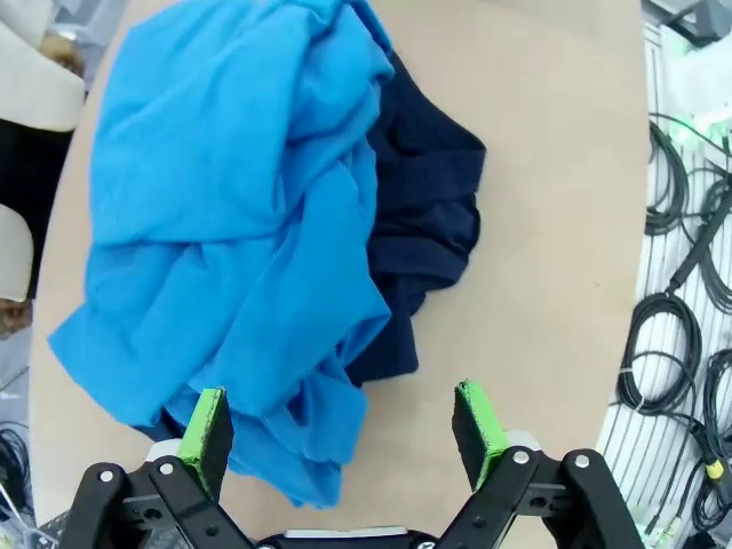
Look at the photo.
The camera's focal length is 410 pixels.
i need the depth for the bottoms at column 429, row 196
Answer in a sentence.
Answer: From the lens, the bottoms at column 429, row 196 is about 29.8cm away.
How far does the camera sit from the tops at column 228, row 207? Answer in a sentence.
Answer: From where the picture was taken, the tops at column 228, row 207 is about 18.7cm away.
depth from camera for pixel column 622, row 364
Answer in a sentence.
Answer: The camera is separated from pixel column 622, row 364 by 48.4cm.
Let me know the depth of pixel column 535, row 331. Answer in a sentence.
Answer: Pixel column 535, row 331 appears at a camera distance of 35.0cm.
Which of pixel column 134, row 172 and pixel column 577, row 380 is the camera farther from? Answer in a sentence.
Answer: Seen from the camera, of pixel column 134, row 172 and pixel column 577, row 380 the further one is pixel column 577, row 380.
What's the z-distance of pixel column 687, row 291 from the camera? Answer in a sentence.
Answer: Pixel column 687, row 291 has a depth from the camera of 50.4cm.
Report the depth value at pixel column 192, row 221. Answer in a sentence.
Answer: The camera is separated from pixel column 192, row 221 by 19.3cm.
